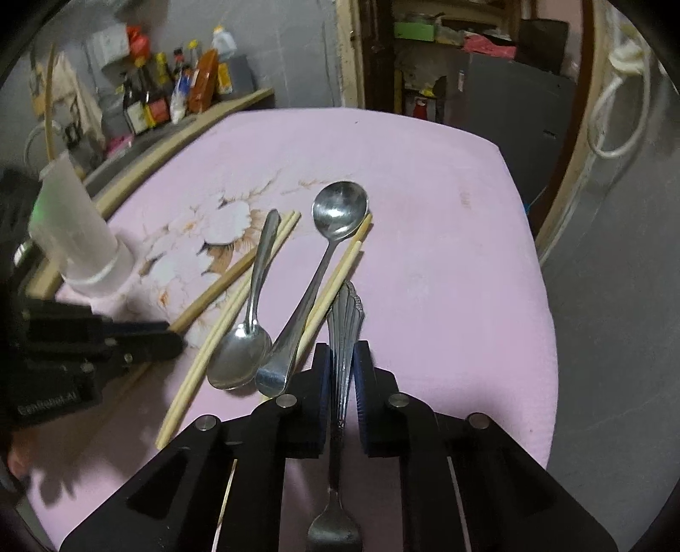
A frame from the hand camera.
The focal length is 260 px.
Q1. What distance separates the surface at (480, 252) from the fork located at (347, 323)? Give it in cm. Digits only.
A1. 10.6

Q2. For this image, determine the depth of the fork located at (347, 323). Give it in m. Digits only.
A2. 0.135

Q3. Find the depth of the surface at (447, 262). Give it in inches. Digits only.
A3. 6.2

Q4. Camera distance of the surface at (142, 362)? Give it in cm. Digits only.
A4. 11.3

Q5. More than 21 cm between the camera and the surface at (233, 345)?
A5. Nope.

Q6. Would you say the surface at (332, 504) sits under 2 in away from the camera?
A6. Nope.

